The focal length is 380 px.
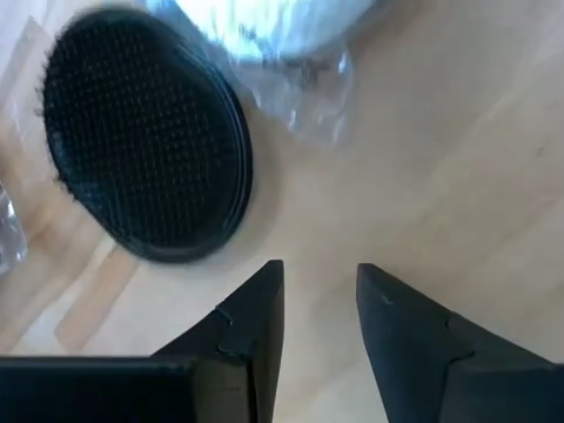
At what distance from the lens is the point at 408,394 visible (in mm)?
71

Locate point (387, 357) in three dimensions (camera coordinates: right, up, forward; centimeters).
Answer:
(2.2, -3.1, 8.1)

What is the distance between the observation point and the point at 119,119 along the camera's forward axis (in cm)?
13.3

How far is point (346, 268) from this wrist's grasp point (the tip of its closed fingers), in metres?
0.009

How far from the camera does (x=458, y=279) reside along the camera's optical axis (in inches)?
3.96

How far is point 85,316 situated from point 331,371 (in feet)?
0.341

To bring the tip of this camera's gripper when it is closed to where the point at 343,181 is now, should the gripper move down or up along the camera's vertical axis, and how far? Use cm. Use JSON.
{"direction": "up", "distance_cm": 2.9}

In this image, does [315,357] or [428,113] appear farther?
[315,357]

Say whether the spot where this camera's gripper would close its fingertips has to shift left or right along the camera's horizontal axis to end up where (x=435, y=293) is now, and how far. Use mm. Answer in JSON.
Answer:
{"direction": "right", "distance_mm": 31}

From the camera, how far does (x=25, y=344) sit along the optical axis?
0.172 metres

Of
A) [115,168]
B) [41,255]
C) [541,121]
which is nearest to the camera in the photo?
[541,121]

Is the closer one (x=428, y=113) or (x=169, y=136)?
(x=428, y=113)

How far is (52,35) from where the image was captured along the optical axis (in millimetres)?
145

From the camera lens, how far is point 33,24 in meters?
0.147

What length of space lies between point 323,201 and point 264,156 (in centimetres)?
2.3

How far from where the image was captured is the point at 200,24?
0.315ft

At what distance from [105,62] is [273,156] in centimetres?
6.9

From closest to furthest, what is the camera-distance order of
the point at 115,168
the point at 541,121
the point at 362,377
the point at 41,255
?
the point at 541,121 < the point at 362,377 < the point at 115,168 < the point at 41,255

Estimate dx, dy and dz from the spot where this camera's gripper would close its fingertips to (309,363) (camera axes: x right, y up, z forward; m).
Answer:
(-0.002, -0.028, 0.011)

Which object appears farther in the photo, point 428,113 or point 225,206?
point 225,206

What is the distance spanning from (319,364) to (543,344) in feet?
0.201

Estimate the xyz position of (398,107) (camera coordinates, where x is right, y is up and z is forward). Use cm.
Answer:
(3.1, 2.8, 10.1)

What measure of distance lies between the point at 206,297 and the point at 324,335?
4.3 cm

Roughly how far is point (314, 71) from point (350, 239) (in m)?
0.049

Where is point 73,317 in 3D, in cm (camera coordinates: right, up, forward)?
(-8.7, -4.5, 15.8)

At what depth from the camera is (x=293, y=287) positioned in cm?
11.9

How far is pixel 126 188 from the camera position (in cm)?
13.5
